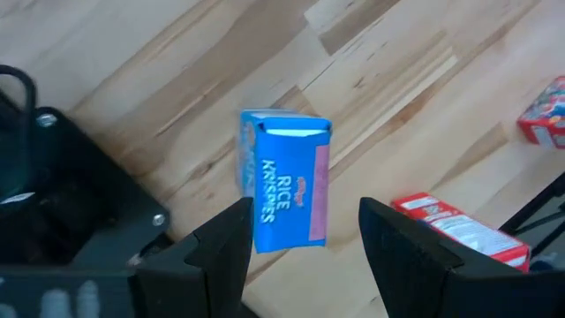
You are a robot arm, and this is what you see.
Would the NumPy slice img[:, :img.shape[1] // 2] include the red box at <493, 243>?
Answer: No.
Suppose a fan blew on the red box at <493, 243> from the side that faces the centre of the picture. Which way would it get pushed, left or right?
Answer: Right.
